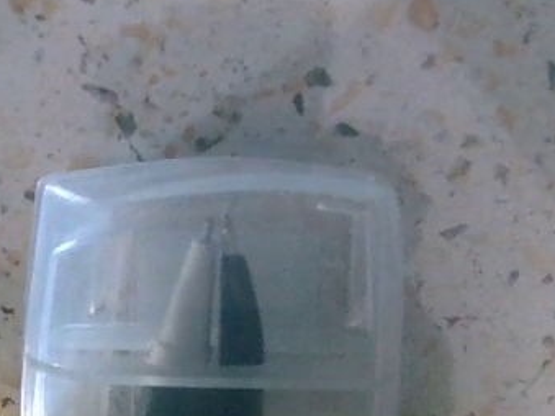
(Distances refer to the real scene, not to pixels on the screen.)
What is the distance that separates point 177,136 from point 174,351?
2.7 centimetres

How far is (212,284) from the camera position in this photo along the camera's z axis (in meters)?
0.077

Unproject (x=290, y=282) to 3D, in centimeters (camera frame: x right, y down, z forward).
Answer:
(0.2, 0.9, 8.0)

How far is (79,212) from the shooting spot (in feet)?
0.262

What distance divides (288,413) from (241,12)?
0.049 metres

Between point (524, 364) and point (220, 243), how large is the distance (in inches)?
1.81

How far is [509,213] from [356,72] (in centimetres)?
2.7

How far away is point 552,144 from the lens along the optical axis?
0.281 ft

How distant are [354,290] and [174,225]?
25 mm

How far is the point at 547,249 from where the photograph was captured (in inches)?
3.46

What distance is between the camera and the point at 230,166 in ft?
0.268

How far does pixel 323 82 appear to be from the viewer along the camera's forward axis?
0.083 meters

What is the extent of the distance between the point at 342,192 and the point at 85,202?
3.3 cm

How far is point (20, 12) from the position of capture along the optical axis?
3.08 inches

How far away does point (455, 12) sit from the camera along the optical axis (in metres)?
0.082

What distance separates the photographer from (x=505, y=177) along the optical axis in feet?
0.281

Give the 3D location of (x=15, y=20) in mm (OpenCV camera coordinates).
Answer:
(-33, -23, 78)

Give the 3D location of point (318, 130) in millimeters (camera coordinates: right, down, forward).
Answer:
(5, -10, 84)
